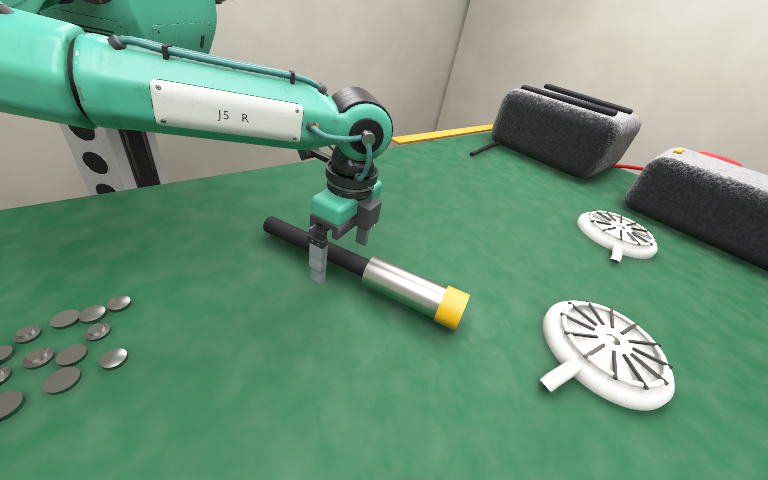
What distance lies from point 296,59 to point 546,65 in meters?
1.692

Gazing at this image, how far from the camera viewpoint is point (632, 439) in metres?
0.399

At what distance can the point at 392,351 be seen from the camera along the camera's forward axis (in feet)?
1.454

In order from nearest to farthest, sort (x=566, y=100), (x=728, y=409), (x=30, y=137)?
(x=728, y=409), (x=566, y=100), (x=30, y=137)

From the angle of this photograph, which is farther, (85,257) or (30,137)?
(30,137)

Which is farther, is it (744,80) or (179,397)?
(744,80)

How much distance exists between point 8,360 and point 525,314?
698mm

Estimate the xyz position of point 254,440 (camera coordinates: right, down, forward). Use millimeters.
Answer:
(-137, 212, 330)

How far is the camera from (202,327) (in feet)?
1.390

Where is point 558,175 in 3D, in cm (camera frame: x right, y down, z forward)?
(64.3, -23.8, 114.9)

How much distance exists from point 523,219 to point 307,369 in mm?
671

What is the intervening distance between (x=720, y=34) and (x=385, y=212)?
6.952ft

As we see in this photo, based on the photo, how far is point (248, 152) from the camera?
6.577 feet

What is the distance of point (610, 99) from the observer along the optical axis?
6.463 ft

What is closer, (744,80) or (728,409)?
(728,409)

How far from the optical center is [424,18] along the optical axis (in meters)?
2.326

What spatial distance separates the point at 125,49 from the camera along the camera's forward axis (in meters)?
0.263

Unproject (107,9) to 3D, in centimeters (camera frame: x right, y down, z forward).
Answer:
(-52.4, -43.7, 59.1)

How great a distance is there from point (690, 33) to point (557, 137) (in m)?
1.330

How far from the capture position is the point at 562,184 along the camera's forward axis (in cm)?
108.2

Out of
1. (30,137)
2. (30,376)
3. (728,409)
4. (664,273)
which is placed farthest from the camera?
(30,137)

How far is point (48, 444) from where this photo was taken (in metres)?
0.299

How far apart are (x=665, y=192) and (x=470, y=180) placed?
0.551m
